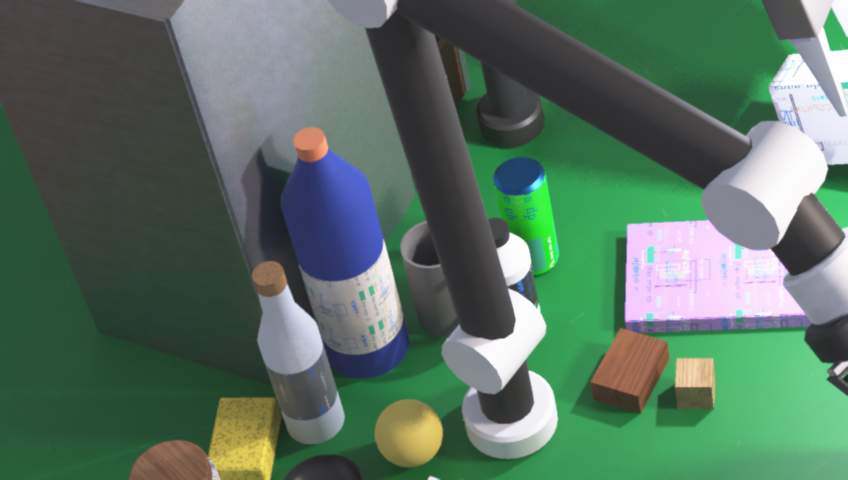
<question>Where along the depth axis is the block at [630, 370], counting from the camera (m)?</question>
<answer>2.20 m</answer>
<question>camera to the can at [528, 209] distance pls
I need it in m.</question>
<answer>2.26 m</answer>
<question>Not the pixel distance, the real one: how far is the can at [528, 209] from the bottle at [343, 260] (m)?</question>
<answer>0.22 m</answer>
